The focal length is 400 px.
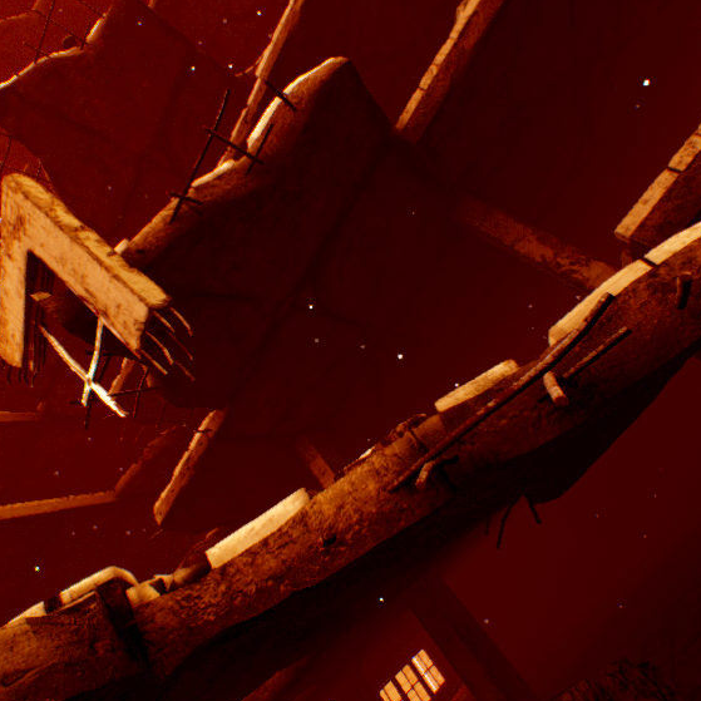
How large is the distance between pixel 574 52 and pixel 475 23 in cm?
251

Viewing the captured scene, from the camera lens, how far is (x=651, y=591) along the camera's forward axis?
783 centimetres

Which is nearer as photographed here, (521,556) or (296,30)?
(296,30)

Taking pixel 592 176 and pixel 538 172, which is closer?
pixel 538 172

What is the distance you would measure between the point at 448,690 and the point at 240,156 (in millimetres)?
21242

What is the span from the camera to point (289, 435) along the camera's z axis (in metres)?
7.60

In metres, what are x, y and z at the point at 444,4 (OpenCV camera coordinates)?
(1.75, -6.51, 7.56)

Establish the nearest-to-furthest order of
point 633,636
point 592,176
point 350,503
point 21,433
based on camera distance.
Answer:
point 350,503, point 633,636, point 592,176, point 21,433

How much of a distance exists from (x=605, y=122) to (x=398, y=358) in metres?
5.85

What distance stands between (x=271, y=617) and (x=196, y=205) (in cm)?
303

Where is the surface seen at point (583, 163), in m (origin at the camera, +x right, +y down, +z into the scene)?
(4.61, -3.72, 8.13)

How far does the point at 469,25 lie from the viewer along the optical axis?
4.34 meters

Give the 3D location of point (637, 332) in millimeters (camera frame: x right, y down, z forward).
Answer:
(1298, -81, 1872)

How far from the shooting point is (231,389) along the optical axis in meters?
5.66

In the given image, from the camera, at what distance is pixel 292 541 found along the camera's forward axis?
1.76m

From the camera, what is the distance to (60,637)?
1236 millimetres

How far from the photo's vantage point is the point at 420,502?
5.59ft

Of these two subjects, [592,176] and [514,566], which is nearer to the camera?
[592,176]

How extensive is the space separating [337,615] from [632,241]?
4277mm

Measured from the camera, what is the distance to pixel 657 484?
10.6 m

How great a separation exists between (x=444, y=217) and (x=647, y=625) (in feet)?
24.0

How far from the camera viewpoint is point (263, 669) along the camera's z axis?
127 inches

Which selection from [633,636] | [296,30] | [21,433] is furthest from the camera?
[21,433]
